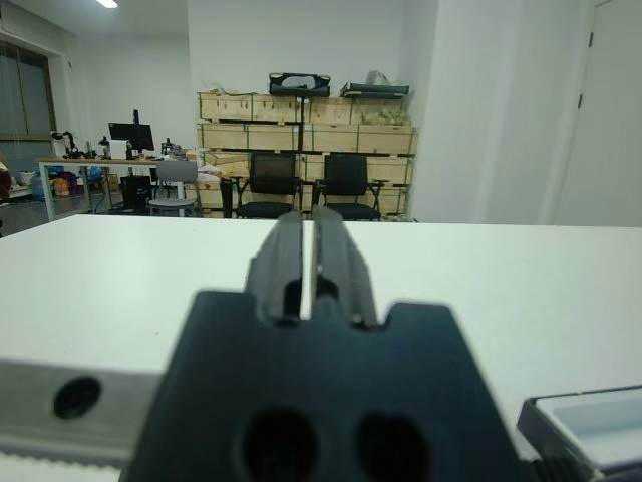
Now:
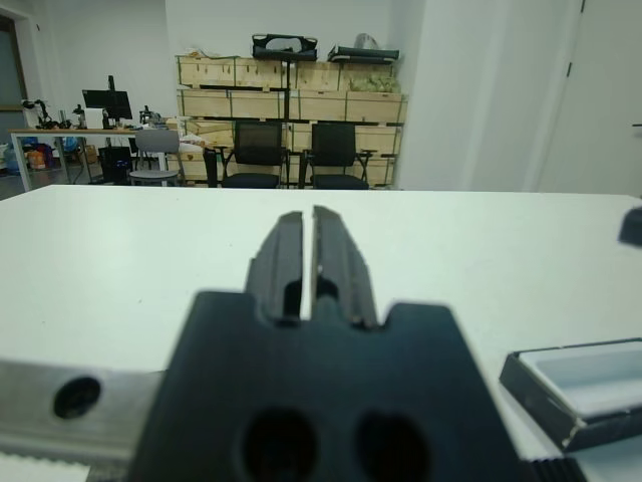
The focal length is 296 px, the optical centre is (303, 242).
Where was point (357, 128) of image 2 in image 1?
[369, 158]
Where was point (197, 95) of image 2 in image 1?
[215, 129]
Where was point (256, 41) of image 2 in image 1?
[272, 79]
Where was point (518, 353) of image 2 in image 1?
[534, 400]
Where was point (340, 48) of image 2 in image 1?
[352, 85]
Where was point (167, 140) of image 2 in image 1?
[185, 169]
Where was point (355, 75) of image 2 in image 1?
[367, 110]
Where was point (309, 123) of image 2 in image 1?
[322, 154]
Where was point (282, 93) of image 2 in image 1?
[296, 127]
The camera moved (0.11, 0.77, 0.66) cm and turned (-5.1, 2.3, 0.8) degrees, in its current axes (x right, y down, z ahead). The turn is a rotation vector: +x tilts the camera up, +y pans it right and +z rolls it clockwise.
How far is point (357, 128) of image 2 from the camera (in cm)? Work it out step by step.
Match in image 1: (369, 158)
Lens distortion: small
Without the rotation = (369, 158) rotated by (5.1, -2.3, -0.8) degrees = (357, 129)
Disparity in y = 129 - 128 = 1 px, too small to triangulate
Depth by eye ~ 270.2 cm
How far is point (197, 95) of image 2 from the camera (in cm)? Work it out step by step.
Match in image 1: (215, 129)
Lens distortion: small
Without the rotation = (215, 129) rotated by (5.1, -2.3, -0.8) degrees = (196, 97)
Disparity in y = 97 - 95 = 2 px, too small to triangulate
Depth by eye ~ 279.7 cm
